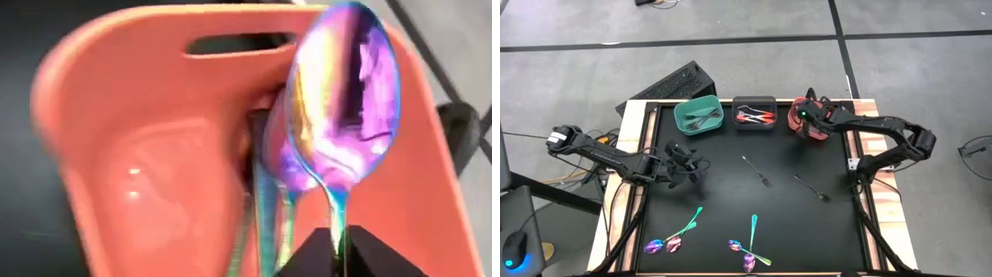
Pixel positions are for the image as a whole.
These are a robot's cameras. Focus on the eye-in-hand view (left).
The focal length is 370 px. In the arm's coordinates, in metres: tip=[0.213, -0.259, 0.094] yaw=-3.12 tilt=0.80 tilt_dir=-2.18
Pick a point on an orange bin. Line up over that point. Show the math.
Orange bin: pixel (135, 178)
Going straight down, the gripper lands at: (224, 259)
Error right in the image ~ -0.047 m
Error up in the image ~ 0.034 m
Image right, in the arm's axes = (cos(yaw), sin(yaw)) = (cos(-3.12), sin(-3.12)) = (-1.000, -0.022)
Image up, in the arm's axes = (-sin(yaw), cos(yaw)) = (0.022, -1.000)
Move = error right * image right + error up * image up = -0.047 * (-1.000, -0.022) + 0.034 * (0.022, -1.000) = (0.048, -0.033) m
New position = tip + move = (0.213, -0.259) + (0.048, -0.033) = (0.261, -0.292) m
Length of the move = sqrt(0.048**2 + (-0.033)**2) = 0.058 m
Lined up before the move (within 0.02 m)? 0.058 >= 0.02, so no
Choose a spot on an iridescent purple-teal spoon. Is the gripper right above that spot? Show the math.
Iridescent purple-teal spoon: pixel (343, 98)
Going straight down, the gripper lands at: (224, 259)
Error right in the image ~ -0.013 m (measured parallel to the ground, though from here the point appears right of the landing spot)
Error up in the image ~ 0.034 m
Image right, in the arm's axes = (cos(yaw), sin(yaw)) = (cos(-3.12), sin(-3.12)) = (-1.000, -0.022)
Image up, in the arm's axes = (-sin(yaw), cos(yaw)) = (0.022, -1.000)
Move = error right * image right + error up * image up = -0.013 * (-1.000, -0.022) + 0.034 * (0.022, -1.000) = (0.014, -0.034) m
New position = tip + move = (0.213, -0.259) + (0.014, -0.034) = (0.227, -0.293) m
Length of the move = sqrt(0.014**2 + (-0.034)**2) = 0.037 m
Lined up (within 0.02 m)? 0.037 >= 0.02, so no
